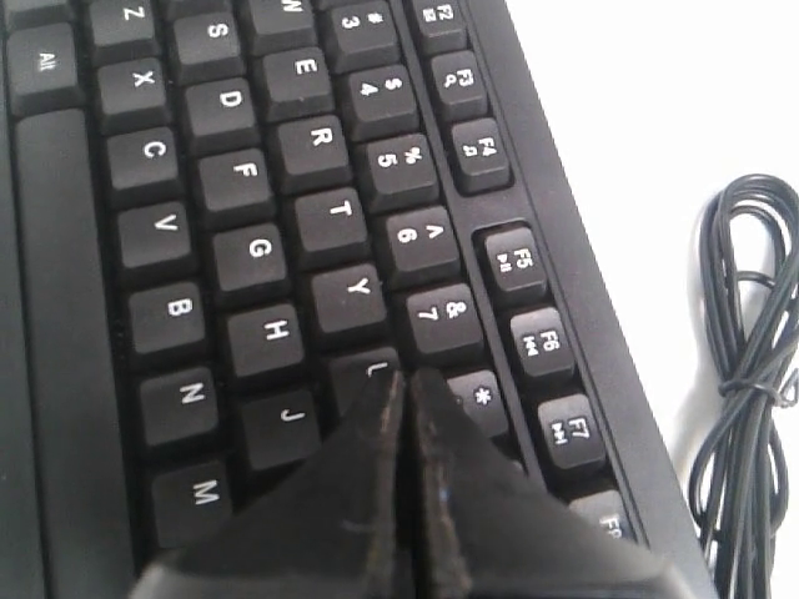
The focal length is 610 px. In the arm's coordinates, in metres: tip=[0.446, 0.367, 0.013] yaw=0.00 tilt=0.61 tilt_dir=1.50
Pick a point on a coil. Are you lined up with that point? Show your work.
Coil: pixel (747, 376)
Where the gripper would land if it went straight down: (403, 446)
Offset right in the image ≈ 0.084 m
Offset up in the image ≈ 0.018 m
Image right, in the arm's axes = (cos(yaw), sin(yaw)) = (cos(0.00), sin(0.00)) = (1.000, 0.000)
Image up, in the arm's axes = (-sin(yaw), cos(yaw)) = (0.000, 1.000)
Move = offset right × image right + offset up × image up = 0.084 × (1.000, 0.000) + 0.018 × (0.000, 1.000) = (0.084, 0.018) m
Target = tip + move = (0.446, 0.367) + (0.084, 0.018) = (0.530, 0.385) m
Distance to move = √(0.084² + 0.018²) = 0.086 m
Lined up (within 0.02 m)? 0.086 ≥ 0.02, so no
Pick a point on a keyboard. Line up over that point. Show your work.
Keyboard: pixel (250, 189)
Where the gripper would land if it went straight down: (403, 446)
Offset right in the image ≈ -0.036 m
Offset up in the image ≈ 0.056 m
Image right, in the arm's axes = (cos(yaw), sin(yaw)) = (cos(0.00), sin(0.00)) = (1.000, 0.000)
Image up, in the arm's axes = (-sin(yaw), cos(yaw)) = (0.000, 1.000)
Move = offset right × image right + offset up × image up = -0.036 × (1.000, 0.000) + 0.056 × (0.000, 1.000) = (-0.036, 0.056) m
Target = tip + move = (0.446, 0.367) + (-0.036, 0.056) = (0.410, 0.423) m
Distance to move = √((-0.036)² + 0.056²) = 0.067 m
Lined up before moving (within 0.02 m)? 0.067 ≥ 0.02, so no
